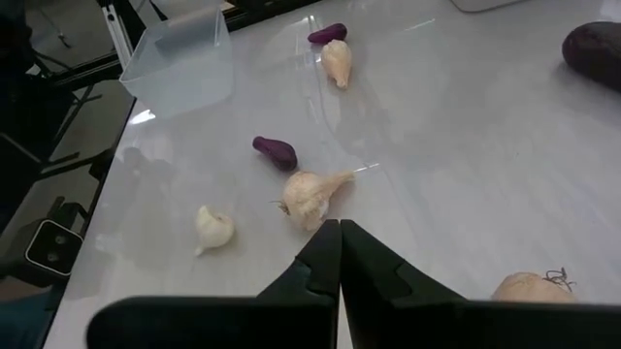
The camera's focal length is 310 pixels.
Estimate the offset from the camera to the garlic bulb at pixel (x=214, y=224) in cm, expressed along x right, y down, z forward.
(-7.6, 3.9, 24.8)

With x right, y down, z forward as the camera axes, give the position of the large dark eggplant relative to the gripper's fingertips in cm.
(23.0, -13.0, 15.7)

